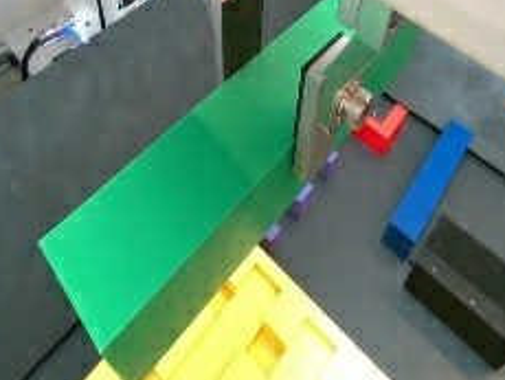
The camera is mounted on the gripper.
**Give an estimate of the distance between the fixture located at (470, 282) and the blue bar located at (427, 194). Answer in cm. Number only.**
9.9

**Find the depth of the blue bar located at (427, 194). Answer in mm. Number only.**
467

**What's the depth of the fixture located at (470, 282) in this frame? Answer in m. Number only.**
0.436

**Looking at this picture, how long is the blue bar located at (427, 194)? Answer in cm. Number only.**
20.0

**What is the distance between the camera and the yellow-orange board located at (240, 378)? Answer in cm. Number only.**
33.7

